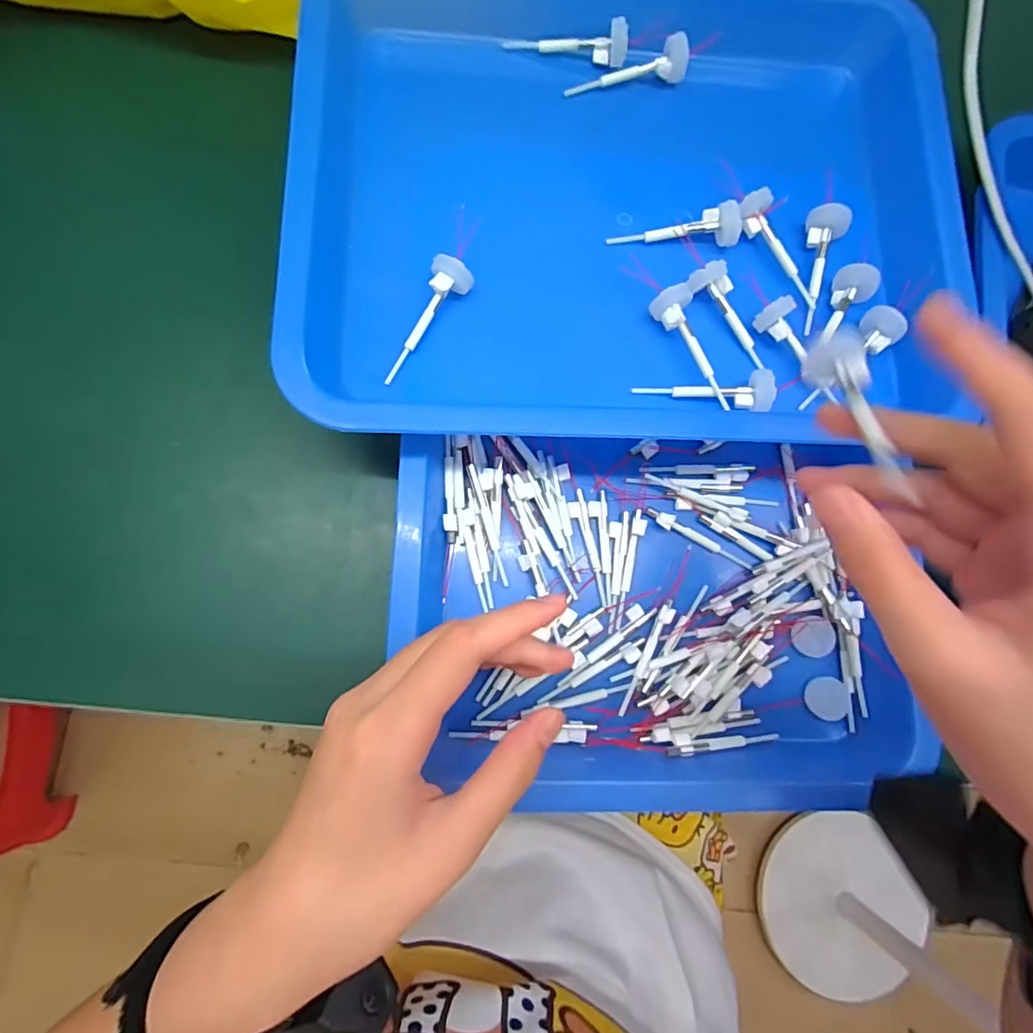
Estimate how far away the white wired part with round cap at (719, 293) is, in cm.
27.3
